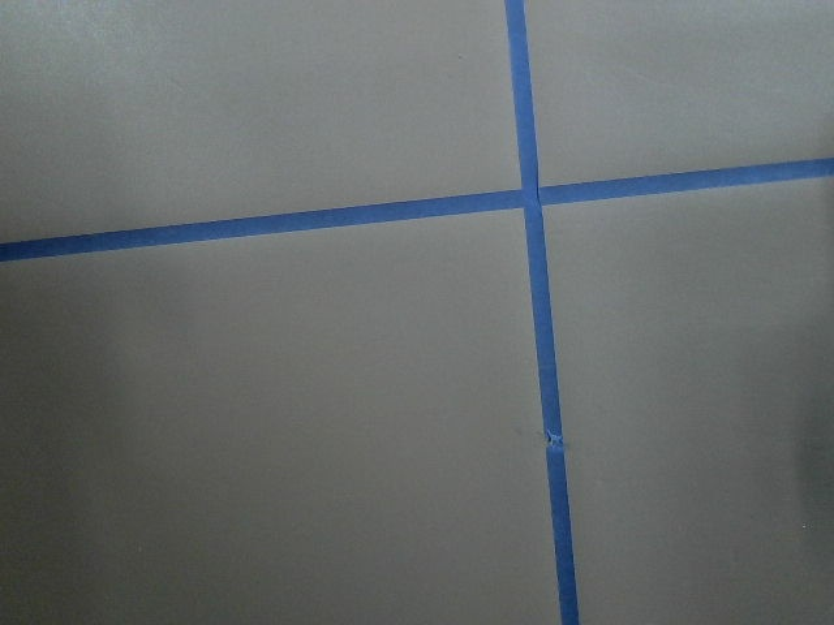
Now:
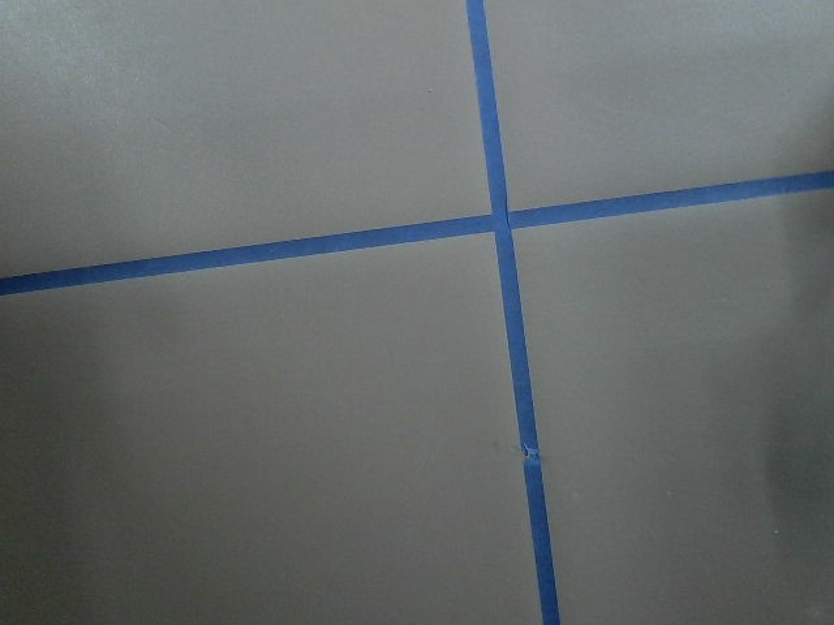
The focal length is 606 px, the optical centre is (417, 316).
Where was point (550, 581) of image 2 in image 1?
[570, 572]
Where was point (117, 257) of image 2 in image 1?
[127, 224]
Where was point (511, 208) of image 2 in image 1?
[542, 184]
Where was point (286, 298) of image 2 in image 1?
[303, 272]
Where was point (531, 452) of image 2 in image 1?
[554, 438]
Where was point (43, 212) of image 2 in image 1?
[49, 175]
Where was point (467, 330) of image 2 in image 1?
[492, 310]
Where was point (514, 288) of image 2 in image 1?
[542, 267]
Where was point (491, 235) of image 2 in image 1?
[521, 211]
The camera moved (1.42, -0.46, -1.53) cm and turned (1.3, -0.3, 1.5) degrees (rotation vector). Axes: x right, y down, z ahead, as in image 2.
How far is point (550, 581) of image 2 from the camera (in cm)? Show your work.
In image 1: (570, 572)
Lens distortion: small
Corrected for the turn = (570, 572) rotated by (-1.3, 0.3, -1.5) degrees = (582, 585)
Disparity in x = 582 - 550 = 32 px
Pixels from centre = 582 - 417 = 165 px
Depth = (focal length * move right - pixels from centre * move ahead) / disparity = (606 * 1.42 - 165 * (-1.53)) / 32 = (860.52 - (-252.45)) / 32 = 1112.97 / 32 = 34.8 cm
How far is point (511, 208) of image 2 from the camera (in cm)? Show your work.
In image 1: (542, 184)
Lens distortion: small
Corrected for the turn = (542, 184) rotated by (-1.3, 0.3, -1.5) degrees = (541, 195)
Disparity in x = 541 - 511 = 30 px
Pixels from centre = 541 - 417 = 124 px
Depth = (focal length * move right - pixels from centre * move ahead) / disparity = (606 * 1.42 - 124 * (-1.53)) / 30 = (860.52 - (-189.72)) / 30 = 1050.24 / 30 = 35.0 cm
